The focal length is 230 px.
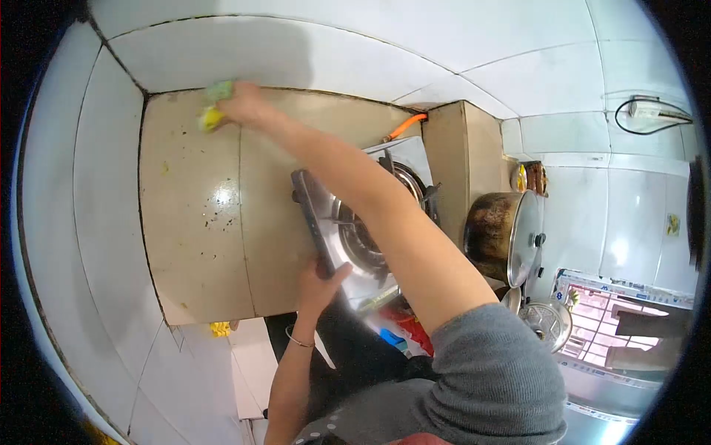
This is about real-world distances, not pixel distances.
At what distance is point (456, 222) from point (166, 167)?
0.657 metres

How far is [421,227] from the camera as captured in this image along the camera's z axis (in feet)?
0.718

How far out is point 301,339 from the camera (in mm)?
363

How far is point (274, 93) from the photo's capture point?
0.420 metres

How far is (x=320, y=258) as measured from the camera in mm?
417

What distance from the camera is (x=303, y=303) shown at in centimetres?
38.5

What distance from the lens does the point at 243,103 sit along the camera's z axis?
0.285 m

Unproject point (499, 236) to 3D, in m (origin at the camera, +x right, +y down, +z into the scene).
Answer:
(0.288, 0.047, 0.401)

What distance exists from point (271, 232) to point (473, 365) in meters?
0.420

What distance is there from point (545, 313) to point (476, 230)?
58.7 cm

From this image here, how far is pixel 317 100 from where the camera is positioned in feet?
1.497

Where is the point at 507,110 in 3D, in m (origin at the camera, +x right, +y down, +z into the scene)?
(0.446, -0.310, 0.523)

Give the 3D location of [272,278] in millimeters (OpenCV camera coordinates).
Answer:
(-184, 139, 449)

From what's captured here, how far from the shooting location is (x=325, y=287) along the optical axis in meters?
0.397

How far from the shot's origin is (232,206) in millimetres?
399
